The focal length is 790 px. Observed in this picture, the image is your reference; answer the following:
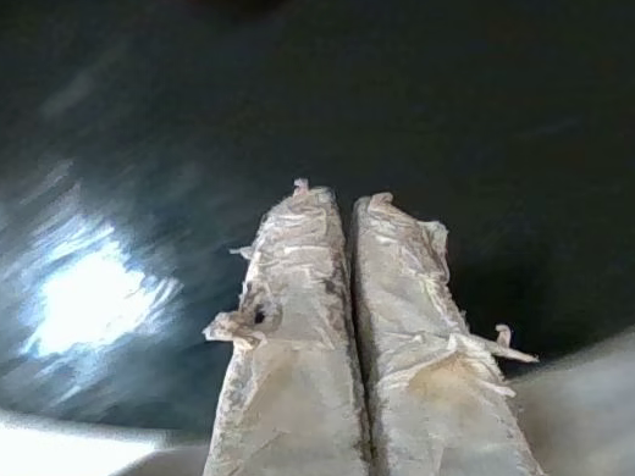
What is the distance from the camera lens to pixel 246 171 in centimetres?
32.3

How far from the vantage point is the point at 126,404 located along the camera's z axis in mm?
320

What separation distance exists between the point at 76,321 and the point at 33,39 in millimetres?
130

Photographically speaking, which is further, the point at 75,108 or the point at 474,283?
the point at 75,108

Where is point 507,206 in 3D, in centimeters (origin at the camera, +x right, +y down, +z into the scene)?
(7.1, -1.1, 30.0)

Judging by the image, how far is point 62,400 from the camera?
327 mm

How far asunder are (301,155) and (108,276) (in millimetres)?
96

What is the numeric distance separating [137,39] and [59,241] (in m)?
0.094

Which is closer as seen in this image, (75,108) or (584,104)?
(584,104)

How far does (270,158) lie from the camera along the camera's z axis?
0.322m

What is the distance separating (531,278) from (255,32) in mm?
150

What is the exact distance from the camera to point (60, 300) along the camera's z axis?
0.333 meters

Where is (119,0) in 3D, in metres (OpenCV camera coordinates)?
(-0.088, -0.105, 0.347)

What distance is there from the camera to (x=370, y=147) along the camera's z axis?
0.314m

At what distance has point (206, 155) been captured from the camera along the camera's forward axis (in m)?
0.328

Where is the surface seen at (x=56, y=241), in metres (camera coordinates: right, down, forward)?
(-0.114, 0.001, 0.337)

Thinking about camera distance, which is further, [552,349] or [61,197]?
[61,197]

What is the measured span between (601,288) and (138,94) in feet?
0.666

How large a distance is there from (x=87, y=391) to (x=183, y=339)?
0.159 ft

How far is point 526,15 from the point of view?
308 millimetres

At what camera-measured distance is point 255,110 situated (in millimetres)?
326
